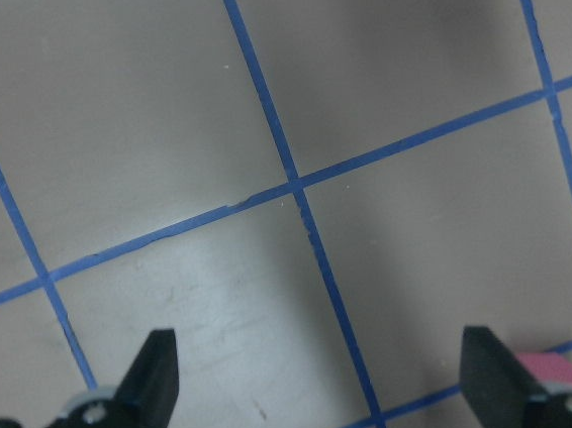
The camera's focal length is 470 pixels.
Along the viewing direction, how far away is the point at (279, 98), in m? 0.411
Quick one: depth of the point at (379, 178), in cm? 42.3
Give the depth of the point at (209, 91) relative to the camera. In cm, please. 40.7
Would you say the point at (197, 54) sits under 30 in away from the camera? Yes
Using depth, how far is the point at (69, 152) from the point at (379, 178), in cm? 27.2
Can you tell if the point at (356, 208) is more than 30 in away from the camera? No
